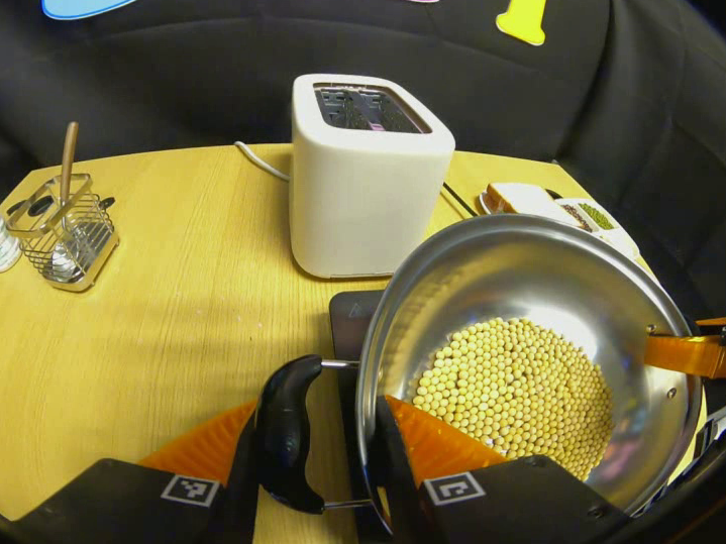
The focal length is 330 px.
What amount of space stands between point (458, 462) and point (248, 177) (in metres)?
0.444

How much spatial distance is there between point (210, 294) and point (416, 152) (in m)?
0.230

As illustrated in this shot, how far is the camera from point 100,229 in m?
0.265

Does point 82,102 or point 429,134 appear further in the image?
point 82,102

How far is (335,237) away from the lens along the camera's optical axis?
257mm

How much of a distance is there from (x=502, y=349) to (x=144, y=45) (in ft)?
2.285

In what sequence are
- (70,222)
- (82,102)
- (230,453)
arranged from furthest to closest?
(82,102)
(70,222)
(230,453)

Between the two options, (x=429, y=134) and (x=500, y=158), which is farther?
(x=500, y=158)

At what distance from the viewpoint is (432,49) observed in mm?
473

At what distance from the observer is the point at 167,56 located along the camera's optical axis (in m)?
0.361

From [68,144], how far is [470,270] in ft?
1.357

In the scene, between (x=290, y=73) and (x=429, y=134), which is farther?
(x=290, y=73)

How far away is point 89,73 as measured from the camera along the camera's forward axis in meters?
0.310

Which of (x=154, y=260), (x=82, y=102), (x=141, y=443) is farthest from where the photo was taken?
(x=82, y=102)

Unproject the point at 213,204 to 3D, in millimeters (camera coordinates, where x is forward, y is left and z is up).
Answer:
(368, 187, 97)

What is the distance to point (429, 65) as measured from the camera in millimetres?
500

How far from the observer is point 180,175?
402mm

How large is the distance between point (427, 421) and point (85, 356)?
0.294 metres

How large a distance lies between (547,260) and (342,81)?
0.280 metres

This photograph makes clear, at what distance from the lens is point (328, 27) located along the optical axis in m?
0.404

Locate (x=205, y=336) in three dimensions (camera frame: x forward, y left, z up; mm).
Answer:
(253, 135, -66)

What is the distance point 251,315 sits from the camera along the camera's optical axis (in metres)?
0.276

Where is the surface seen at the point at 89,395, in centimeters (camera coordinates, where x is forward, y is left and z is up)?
(18.4, 22.9, -12.8)
